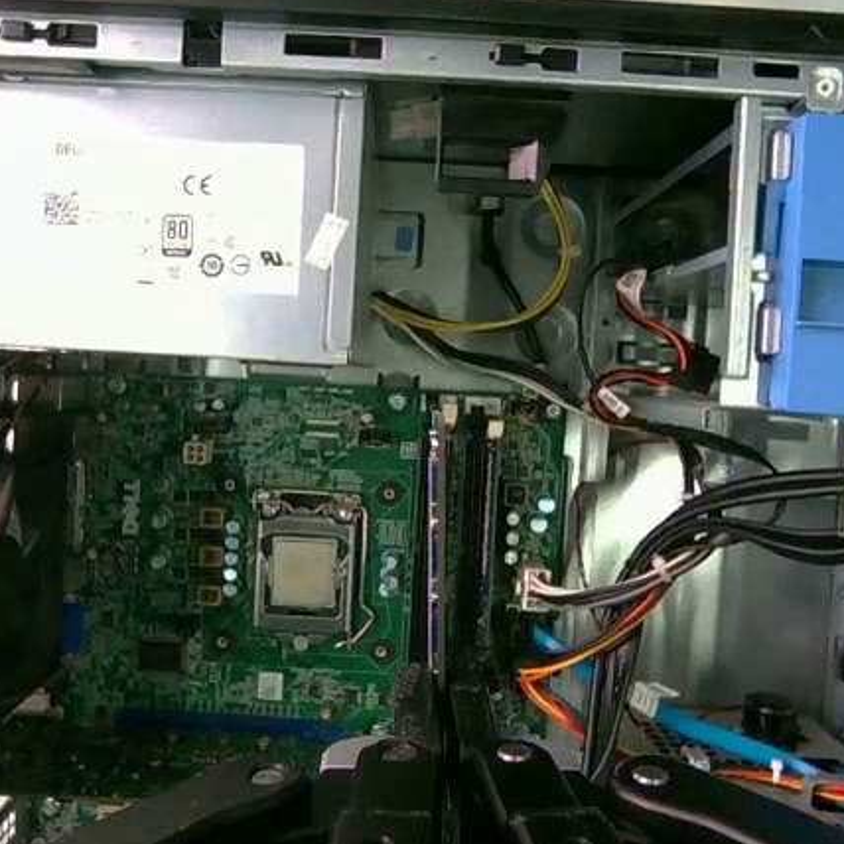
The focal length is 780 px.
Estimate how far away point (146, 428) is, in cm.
36.7
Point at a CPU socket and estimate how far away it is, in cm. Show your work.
Pixel: (308, 533)
Opposite edges: (310, 493), (310, 633)
Size in the image = 633 - 493 = 140 px
Physical size: about 6.5 cm
Distance = focal length * physical size / size in the image = 780 * 6.5 / 140 = 36.2 cm
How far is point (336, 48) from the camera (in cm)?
21.4
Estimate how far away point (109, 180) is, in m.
0.222
